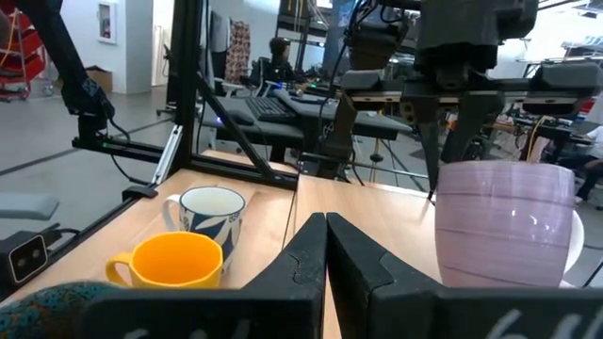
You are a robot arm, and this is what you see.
Tell me the sideways offset of the white handle at [174, 198] relative to the end effector. [cm] 18.3 centimeters left
Say the depth of the white handle at [174, 198]. [cm] 42.1 centimeters
What is the depth gap between the gripper fingertips and the blue mug at [212, 205], along the approach direction only (cm)? 30.0 centimeters
I'm aiming for the blue mug at [212, 205]: left or right from here? Left
